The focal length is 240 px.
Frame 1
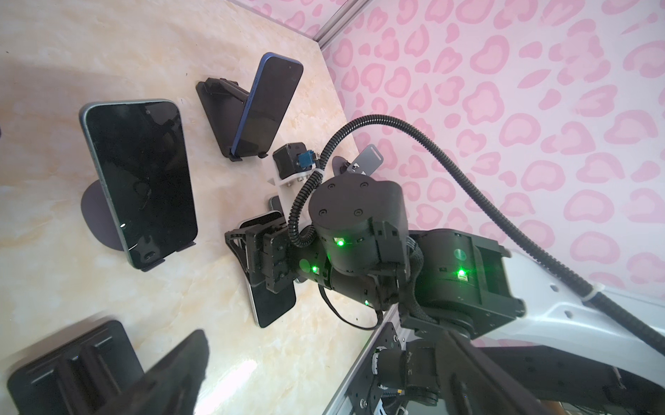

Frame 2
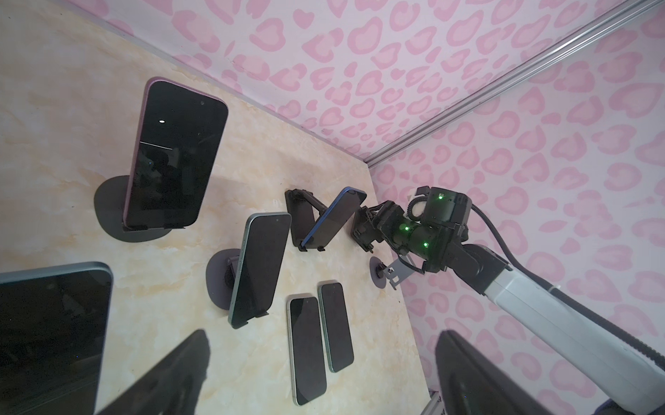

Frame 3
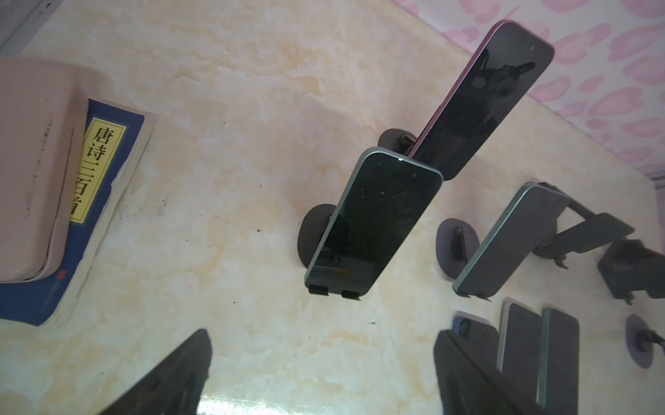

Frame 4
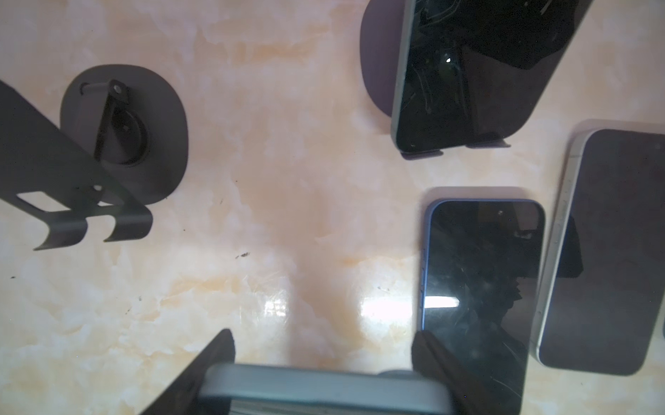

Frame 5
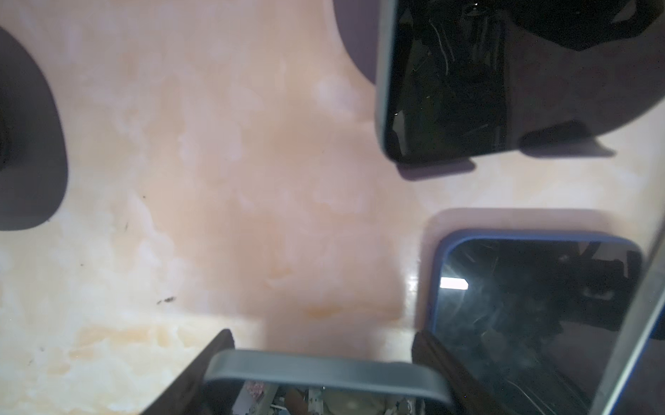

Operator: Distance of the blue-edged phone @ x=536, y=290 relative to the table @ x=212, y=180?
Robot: Roughly 13.3 centimeters.
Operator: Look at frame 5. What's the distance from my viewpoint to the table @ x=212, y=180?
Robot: That's 9.6 centimeters.
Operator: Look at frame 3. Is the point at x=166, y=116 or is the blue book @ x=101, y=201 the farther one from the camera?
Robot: The point at x=166, y=116 is deeper.
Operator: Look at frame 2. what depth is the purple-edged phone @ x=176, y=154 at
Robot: Approximately 22.5 centimeters.
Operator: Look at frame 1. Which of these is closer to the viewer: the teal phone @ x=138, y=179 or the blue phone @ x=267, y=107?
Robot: Looks like the teal phone.
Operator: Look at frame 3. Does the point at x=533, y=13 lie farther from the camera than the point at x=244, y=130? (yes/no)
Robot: Yes.
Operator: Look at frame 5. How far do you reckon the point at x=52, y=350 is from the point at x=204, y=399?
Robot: approx 12.2 centimeters
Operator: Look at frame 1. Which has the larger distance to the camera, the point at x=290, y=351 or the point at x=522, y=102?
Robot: The point at x=522, y=102 is farther.
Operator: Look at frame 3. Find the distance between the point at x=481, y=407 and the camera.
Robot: Somewhere near 7.4 centimeters.
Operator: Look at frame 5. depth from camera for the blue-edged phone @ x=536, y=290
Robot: Estimated at 9.3 centimeters.
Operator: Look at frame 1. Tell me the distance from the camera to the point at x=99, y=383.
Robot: The depth is 17.1 centimeters.
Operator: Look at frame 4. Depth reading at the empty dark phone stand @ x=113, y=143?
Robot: I'd say 14.0 centimeters.
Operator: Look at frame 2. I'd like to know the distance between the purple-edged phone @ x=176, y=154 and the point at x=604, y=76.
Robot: Just about 89.6 centimeters.
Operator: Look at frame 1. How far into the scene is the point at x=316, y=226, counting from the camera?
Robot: It's about 17.2 centimeters away.
